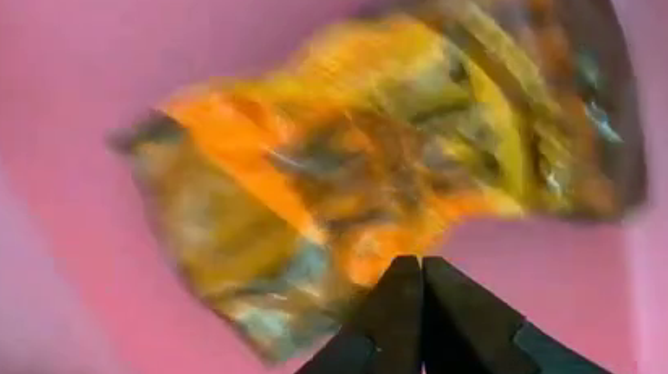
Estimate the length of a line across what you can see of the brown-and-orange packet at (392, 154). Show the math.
Real span ~ 13.4 cm
Edge pixels: (173, 264), (623, 40)
Apparent span = sqrt((623 - 173)**2 + (264 - 40)**2) = 503 px
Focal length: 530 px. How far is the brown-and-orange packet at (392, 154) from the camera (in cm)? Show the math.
Depth = focal length * real span / apparent span = 530 * 13.4 / 503 = 14.1 cm
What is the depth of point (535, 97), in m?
0.13
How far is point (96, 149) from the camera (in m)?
0.15
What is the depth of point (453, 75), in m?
0.13
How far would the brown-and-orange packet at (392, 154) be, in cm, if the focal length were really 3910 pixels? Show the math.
Depth = focal length * real span / apparent span = 3910 * 13.4 / 503 = 104.2 cm
